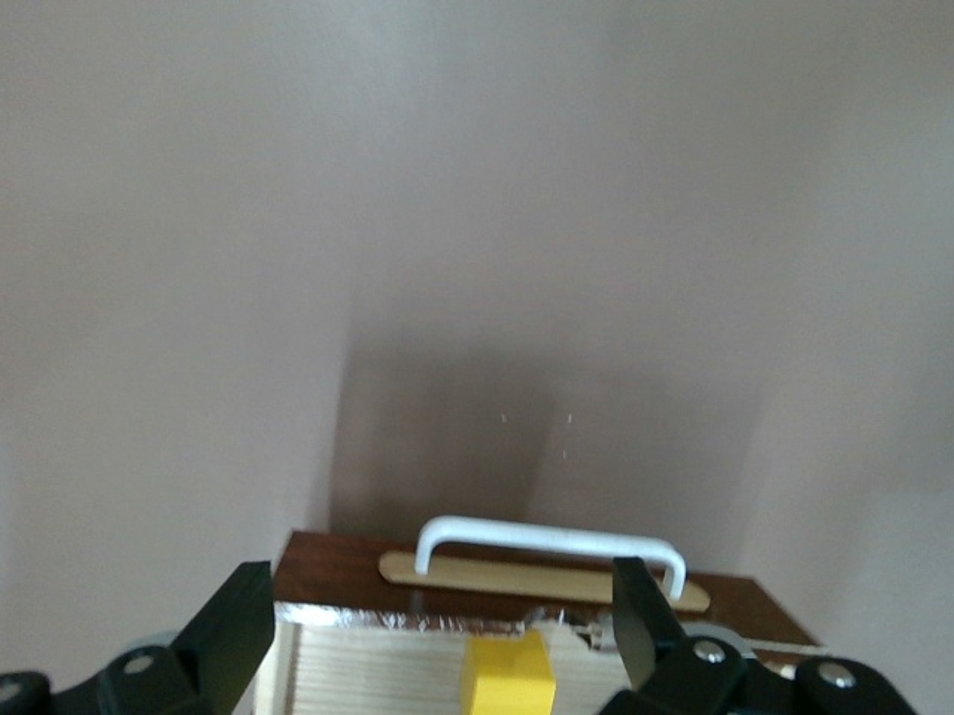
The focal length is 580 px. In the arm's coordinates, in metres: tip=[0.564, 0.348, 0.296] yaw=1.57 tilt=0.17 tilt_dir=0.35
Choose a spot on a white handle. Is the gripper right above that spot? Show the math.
White handle: pixel (462, 529)
Spot straight below the gripper: (440, 336)
Error right in the picture ≈ 0.010 m
Error up in the picture ≈ -0.082 m
Picture right, in the arm's axes = (cos(yaw), sin(yaw)) = (cos(1.57), sin(1.57)) = (0.001, 1.000)
Picture up, in the arm's axes = (-sin(yaw), cos(yaw)) = (-1.000, 0.001)
Move = error right · picture right + error up · picture up = 0.010 · (0.001, 1.000) + (-0.082) · (-1.000, 0.001) = (0.082, 0.010) m
Goal = tip + move = (0.564, 0.348) + (0.082, 0.010) = (0.646, 0.358) m
Distance to move = √(0.082² + 0.010²) = 0.083 m
Lined up (within 0.02 m)? 0.083 ≥ 0.02, so no
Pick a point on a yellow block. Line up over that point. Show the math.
Yellow block: pixel (509, 678)
Spot straight below the gripper: (440, 336)
Error right in the picture ≈ 0.034 m
Error up in the picture ≈ -0.171 m
Picture right, in the arm's axes = (cos(yaw), sin(yaw)) = (cos(1.57), sin(1.57)) = (0.001, 1.000)
Picture up, in the arm's axes = (-sin(yaw), cos(yaw)) = (-1.000, 0.001)
Move = error right · picture right + error up · picture up = 0.034 · (0.001, 1.000) + (-0.171) · (-1.000, 0.001) = (0.171, 0.034) m
Goal = tip + move = (0.564, 0.348) + (0.171, 0.034) = (0.735, 0.382) m
Distance to move = √(0.171² + 0.034²) = 0.174 m
Lined up to begin with (within 0.02 m)? 0.174 ≥ 0.02, so no
